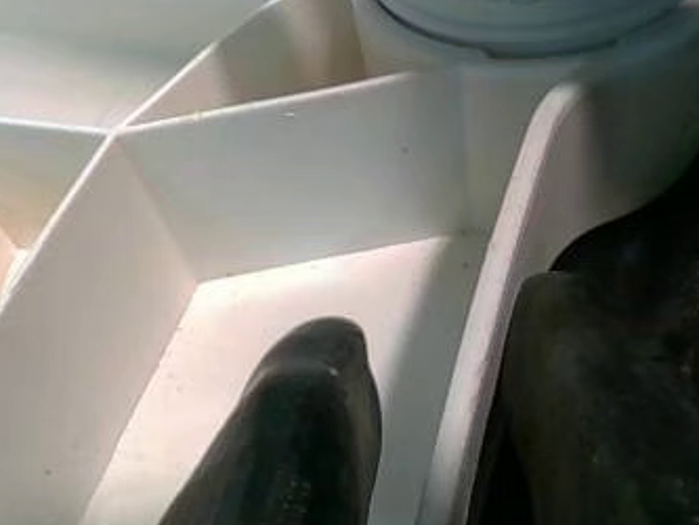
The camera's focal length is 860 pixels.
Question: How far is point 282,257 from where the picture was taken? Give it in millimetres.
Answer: 139 millimetres

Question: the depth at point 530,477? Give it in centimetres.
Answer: 7.8 centimetres

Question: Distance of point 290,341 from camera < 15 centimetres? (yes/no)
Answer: yes

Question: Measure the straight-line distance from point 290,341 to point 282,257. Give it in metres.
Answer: 0.050 metres

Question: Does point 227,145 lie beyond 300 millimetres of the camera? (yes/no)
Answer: no

